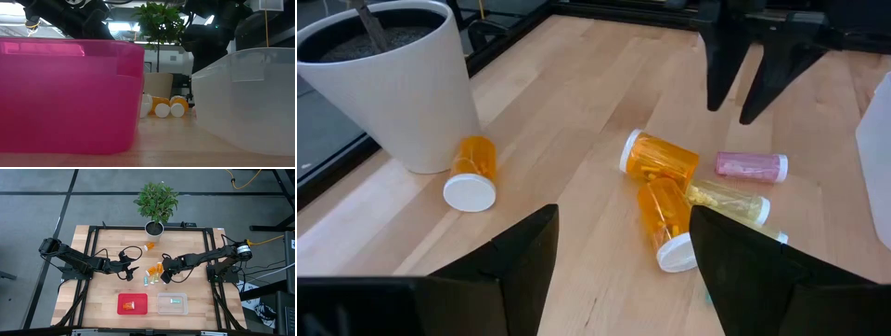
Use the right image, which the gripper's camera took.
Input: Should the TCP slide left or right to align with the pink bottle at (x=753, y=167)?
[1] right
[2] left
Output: [1] right
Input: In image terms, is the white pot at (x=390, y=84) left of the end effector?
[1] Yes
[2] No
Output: [1] Yes
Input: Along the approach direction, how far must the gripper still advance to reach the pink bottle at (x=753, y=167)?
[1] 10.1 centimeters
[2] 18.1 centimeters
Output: [2] 18.1 centimeters
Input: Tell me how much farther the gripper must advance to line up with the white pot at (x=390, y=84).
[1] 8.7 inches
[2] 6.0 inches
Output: [2] 6.0 inches
